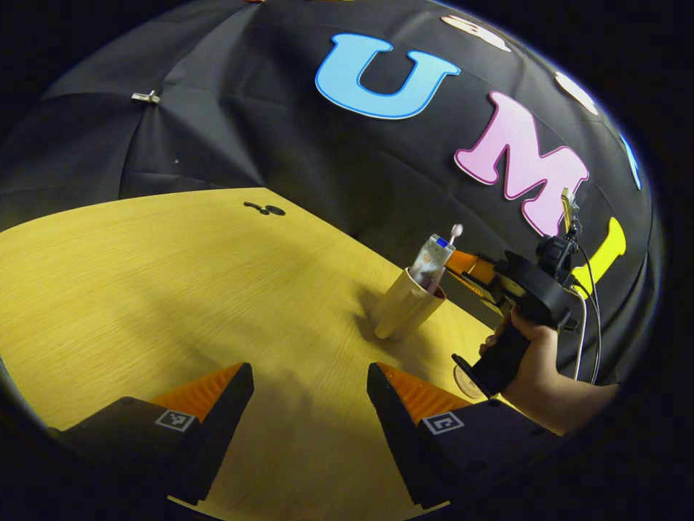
Is the yellow wooden counter @ (x=141, y=290) nearer the camera than the tan cup @ (x=403, y=315), or is it the reverse? yellow wooden counter
Give the 3D distance separating the surface at (x=418, y=343) and the yellow wooden counter @ (x=141, y=290). Answer in cm. Roughly is fine. 38
What depth would a depth sensor at the camera report for the toothpaste @ (x=432, y=259)? Answer in cm. Roughly is fine. 32
Nearer to camera: the surface at (x=170, y=262), or the surface at (x=136, y=299)? surface at (x=136, y=299)
Depth order question: does the surface at (x=326, y=221) come after the surface at (x=418, y=343) going away from the camera? Yes
What margin of depth does the surface at (x=339, y=190) have over the surface at (x=228, y=378)? Answer in cm. Roughly is fine. 47
